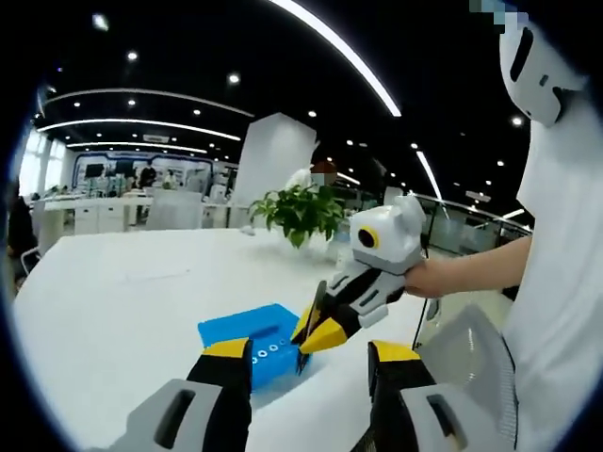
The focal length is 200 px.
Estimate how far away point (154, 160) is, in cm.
344.3
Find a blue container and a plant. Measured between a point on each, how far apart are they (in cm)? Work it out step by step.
Blue container: at (268, 325), depth ≈ 35.6 cm
Plant: at (308, 211), depth ≈ 75.7 cm
Difference across the image ≈ 29.2 cm
Depth difference = 75.7 − 35.6 = 40.1 cm
Straight-line distance = √(difference across the image² + depth difference²) = √(29.2² + 40.1²) = 49.6 cm
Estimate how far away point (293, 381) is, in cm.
24.7
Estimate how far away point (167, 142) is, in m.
3.570
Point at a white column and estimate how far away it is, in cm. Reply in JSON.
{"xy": [279, 143], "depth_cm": 290.0}
